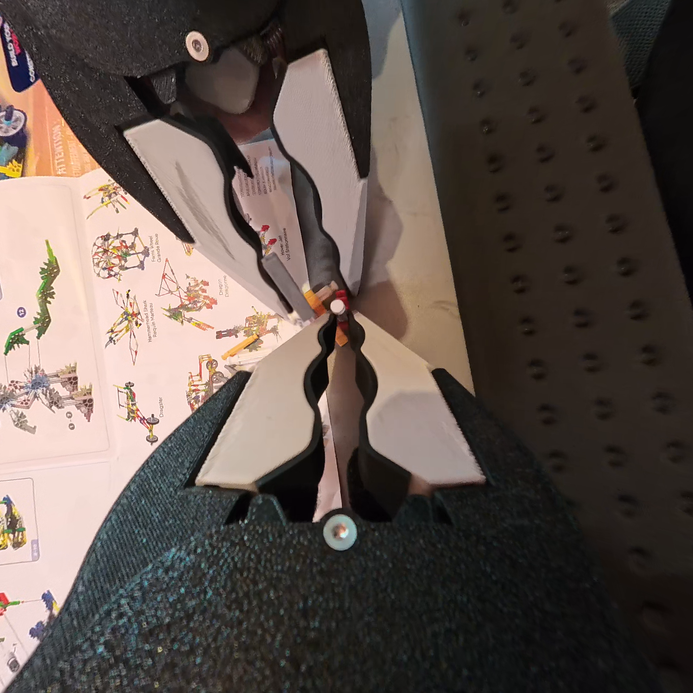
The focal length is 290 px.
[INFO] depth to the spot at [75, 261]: 192 mm
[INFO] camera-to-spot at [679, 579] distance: 123 mm
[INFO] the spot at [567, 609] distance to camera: 44 mm
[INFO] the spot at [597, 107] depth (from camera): 146 mm
